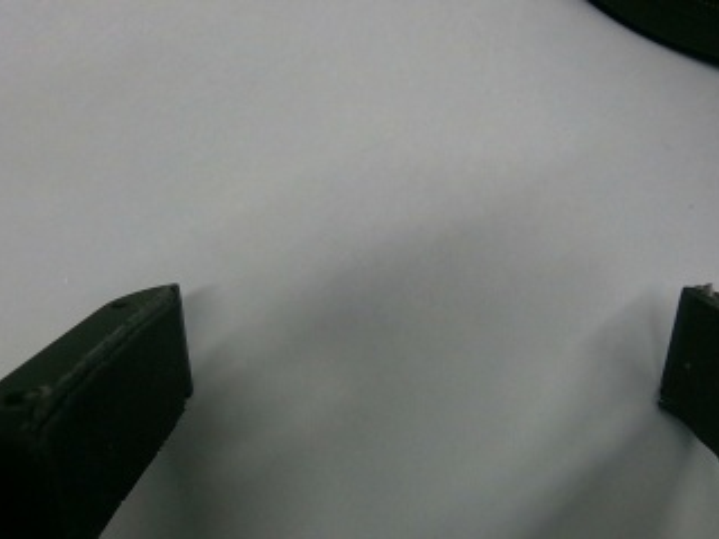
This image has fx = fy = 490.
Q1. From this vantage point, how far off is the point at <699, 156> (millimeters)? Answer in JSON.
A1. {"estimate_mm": 131}

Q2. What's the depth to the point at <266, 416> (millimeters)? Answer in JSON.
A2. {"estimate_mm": 113}

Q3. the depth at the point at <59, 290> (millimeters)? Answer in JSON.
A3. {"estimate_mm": 110}

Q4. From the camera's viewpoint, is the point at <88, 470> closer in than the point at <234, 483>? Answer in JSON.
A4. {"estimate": true}

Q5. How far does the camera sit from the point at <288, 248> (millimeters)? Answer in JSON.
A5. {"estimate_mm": 129}

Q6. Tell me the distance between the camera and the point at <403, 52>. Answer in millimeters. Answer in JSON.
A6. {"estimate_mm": 154}

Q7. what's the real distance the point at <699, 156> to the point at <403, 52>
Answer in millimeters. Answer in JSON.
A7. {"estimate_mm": 92}

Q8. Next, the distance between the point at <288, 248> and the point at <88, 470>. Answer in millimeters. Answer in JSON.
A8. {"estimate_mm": 74}

